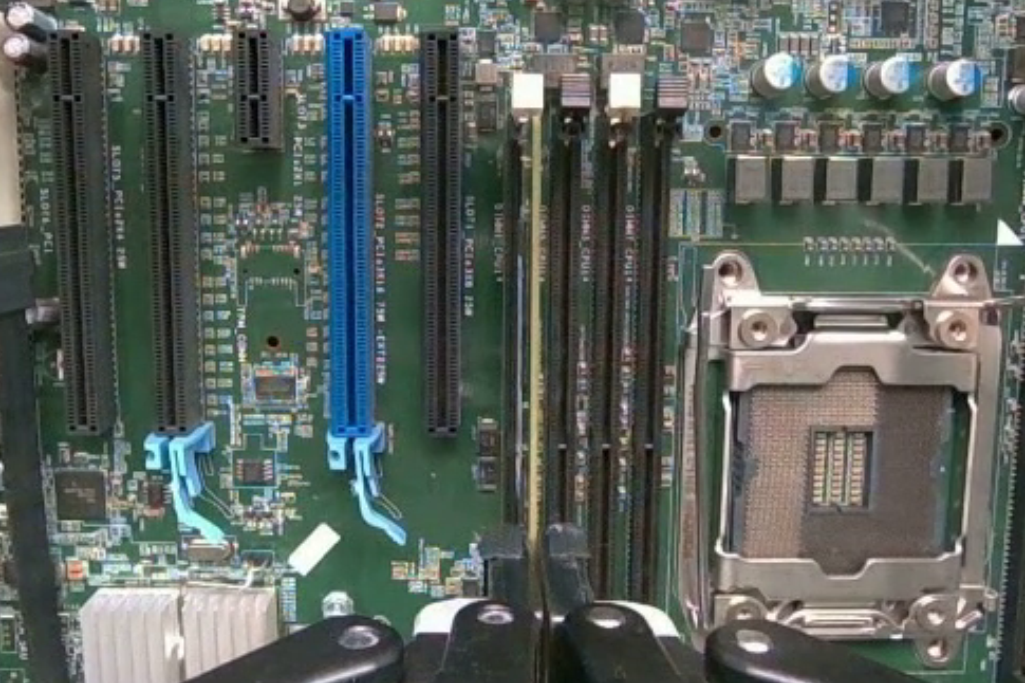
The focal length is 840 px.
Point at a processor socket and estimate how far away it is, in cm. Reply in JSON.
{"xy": [840, 419], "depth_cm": 20.1}
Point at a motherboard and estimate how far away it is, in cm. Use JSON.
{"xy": [468, 189], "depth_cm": 19.7}
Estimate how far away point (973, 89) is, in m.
0.19
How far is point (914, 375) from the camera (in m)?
0.20
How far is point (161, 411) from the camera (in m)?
0.20
